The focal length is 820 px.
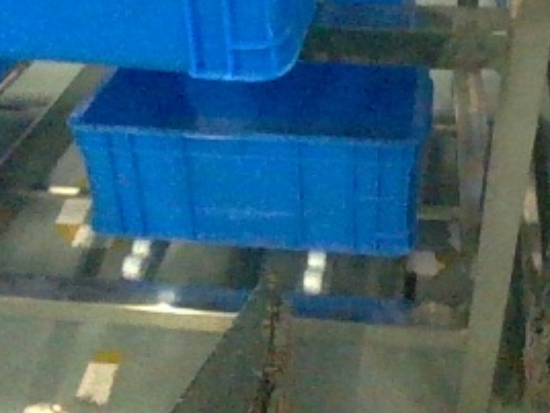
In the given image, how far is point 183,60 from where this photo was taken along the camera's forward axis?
23.18 inches

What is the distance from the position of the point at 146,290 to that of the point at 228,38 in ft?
1.787

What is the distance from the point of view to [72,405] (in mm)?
1243

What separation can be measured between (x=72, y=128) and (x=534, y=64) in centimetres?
57.1

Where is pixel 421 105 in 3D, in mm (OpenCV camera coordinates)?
(182, -125, 1006)

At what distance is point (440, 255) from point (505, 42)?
0.734m

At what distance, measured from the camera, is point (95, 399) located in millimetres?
1245

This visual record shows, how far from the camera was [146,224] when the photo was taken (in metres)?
1.078

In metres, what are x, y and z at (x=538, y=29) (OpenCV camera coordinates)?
(0.214, -0.143, 0.644)

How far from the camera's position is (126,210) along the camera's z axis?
3.506 feet

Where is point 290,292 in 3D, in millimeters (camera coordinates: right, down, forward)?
(20, 108, 1057)

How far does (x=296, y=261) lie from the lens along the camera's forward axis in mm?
1203

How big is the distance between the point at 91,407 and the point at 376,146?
602 mm

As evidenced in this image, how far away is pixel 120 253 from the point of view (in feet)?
4.062

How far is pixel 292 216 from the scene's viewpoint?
1023 millimetres

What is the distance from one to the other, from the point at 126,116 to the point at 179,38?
582mm

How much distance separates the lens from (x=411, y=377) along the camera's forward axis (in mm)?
1224
